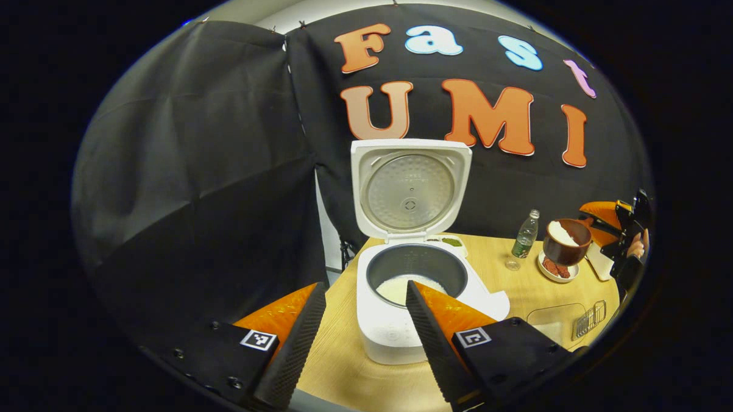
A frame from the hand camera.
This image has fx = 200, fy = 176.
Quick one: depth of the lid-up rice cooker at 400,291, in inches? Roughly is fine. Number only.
16
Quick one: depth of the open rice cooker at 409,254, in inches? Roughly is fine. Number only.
18
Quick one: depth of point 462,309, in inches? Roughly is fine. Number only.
4
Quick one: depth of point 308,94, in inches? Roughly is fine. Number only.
32
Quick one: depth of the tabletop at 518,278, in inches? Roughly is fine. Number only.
16
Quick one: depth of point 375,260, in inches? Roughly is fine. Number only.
15
